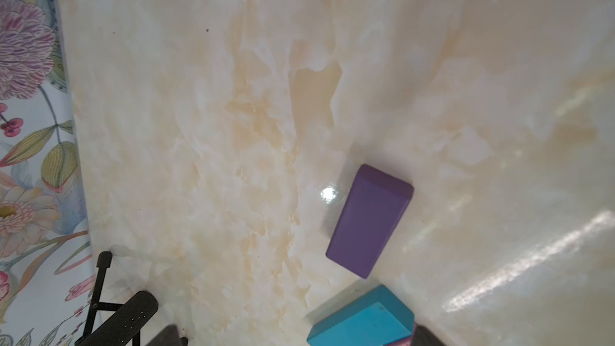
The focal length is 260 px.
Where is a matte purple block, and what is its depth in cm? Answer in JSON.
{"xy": [380, 195], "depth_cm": 13.1}
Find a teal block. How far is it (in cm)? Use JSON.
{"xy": [375, 321], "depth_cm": 17.0}
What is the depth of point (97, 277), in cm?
35.9
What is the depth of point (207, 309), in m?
0.308
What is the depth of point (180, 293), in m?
0.321
